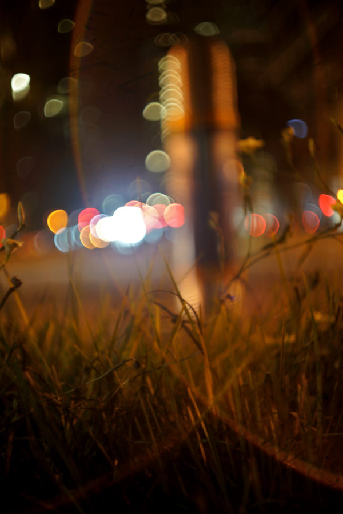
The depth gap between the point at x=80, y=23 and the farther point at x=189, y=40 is 0.48 metres.
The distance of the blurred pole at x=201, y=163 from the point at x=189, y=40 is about 0.44 metres.
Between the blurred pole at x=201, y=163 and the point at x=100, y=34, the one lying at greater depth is the blurred pole at x=201, y=163.
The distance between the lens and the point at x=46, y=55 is 1.97 metres.
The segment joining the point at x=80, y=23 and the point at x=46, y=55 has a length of 0.25 metres.
